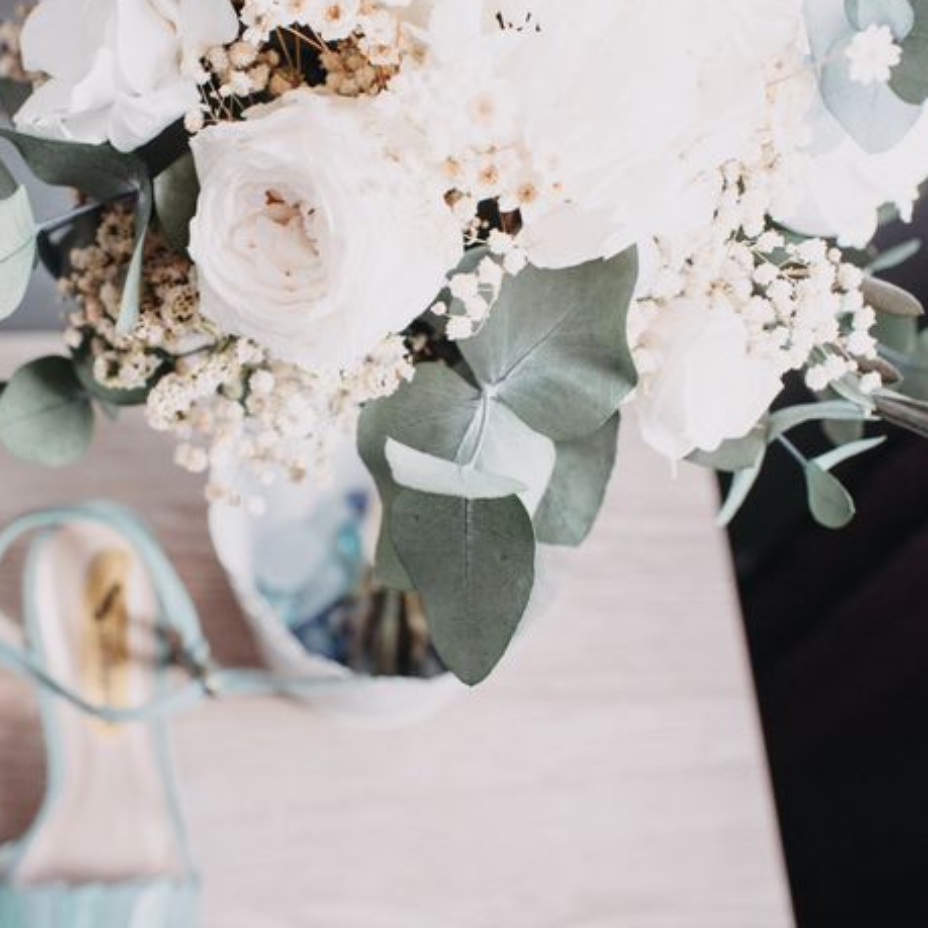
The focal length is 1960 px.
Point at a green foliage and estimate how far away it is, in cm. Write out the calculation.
Pixel: (502, 449)
Edges: (433, 635), (591, 263)
Size in the image = √((591 - 433)² + (635 - 263)²) = 404 px
True size ≈ 11.6 cm
Depth = focal length × true size / size in the image = 1960 × 11.6 / 404 = 56.3 cm
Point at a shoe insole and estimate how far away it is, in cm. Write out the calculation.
Pixel: (87, 749)
Edges: (87, 522), (104, 882)
Size in the image = √((104 - 87)² + (882 - 522)²) = 360 px
True size ≈ 14.9 cm
Depth = focal length × true size / size in the image = 1960 × 14.9 / 360 = 81.1 cm
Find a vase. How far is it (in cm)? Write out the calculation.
Pixel: (306, 585)
Edges: (265, 486), (377, 726)
Size in the image = √((377 - 265)² + (726 - 486)²) = 265 px
True size ≈ 10.9 cm
Depth = focal length × true size / size in the image = 1960 × 10.9 / 265 = 80.6 cm
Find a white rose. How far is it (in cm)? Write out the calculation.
Pixel: (314, 231)
Edges: (227, 124), (393, 330)
Size in the image = √((393 - 227)² + (330 - 124)²) = 265 px
True size ≈ 6.9 cm
Depth = focal length × true size / size in the image = 1960 × 6.9 / 265 = 51.0 cm
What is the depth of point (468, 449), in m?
0.566
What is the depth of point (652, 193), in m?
0.501
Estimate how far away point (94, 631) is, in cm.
83.7
